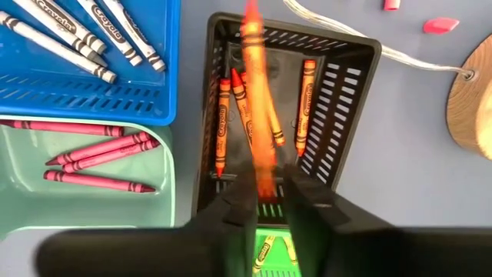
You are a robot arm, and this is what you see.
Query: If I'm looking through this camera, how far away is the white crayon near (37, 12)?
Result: 168 mm
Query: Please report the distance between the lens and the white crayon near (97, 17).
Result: 173 mm
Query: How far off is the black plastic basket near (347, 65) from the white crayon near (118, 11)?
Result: 168 mm
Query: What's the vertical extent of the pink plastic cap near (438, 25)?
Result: 25 mm
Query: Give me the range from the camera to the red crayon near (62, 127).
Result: 199 mm
